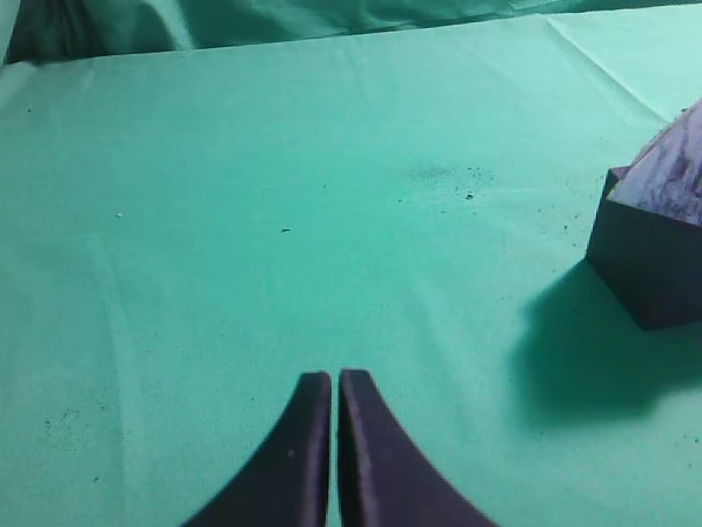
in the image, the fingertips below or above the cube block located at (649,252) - Below
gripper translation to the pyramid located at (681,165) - Right: 16.6 cm, then up: 1.6 cm, then forward: 17.7 cm
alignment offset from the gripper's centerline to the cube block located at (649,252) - Right: 15.9 cm, then down: 2.7 cm
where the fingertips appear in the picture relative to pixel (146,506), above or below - Above
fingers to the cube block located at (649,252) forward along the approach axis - 17.5 cm
